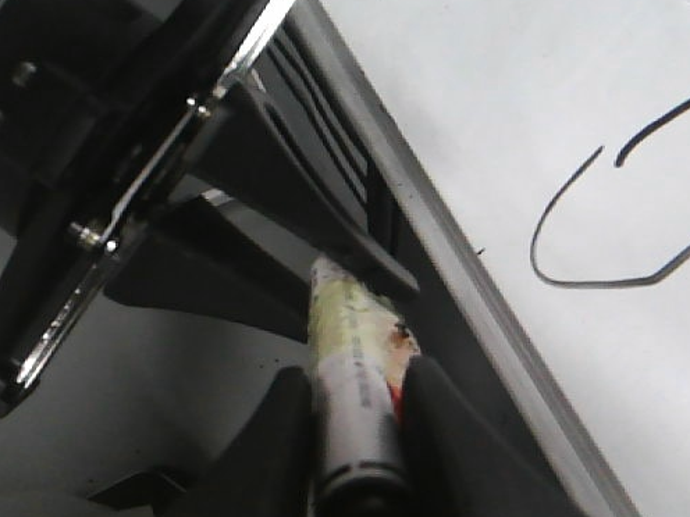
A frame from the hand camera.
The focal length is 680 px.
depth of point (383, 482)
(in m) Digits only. 0.093
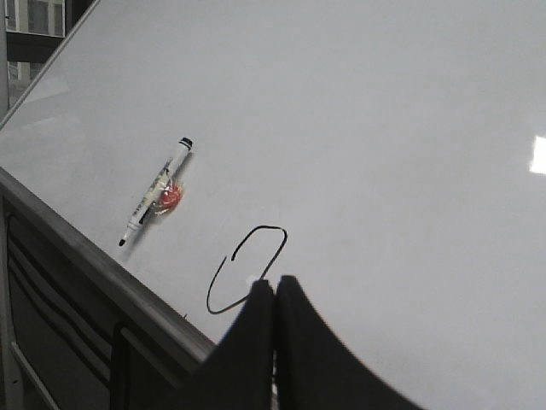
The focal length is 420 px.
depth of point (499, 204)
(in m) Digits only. 0.307
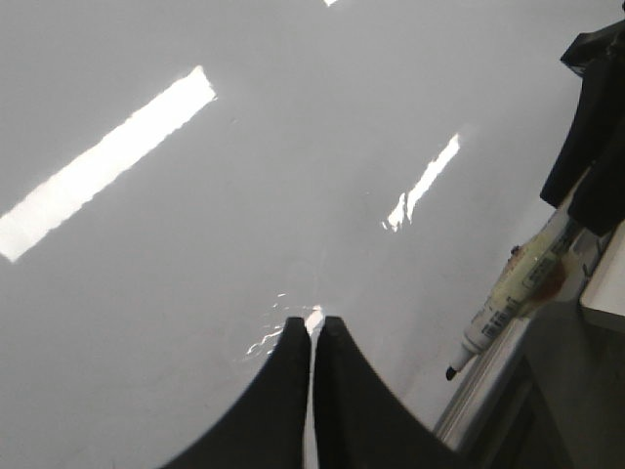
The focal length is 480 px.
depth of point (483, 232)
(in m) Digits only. 0.373
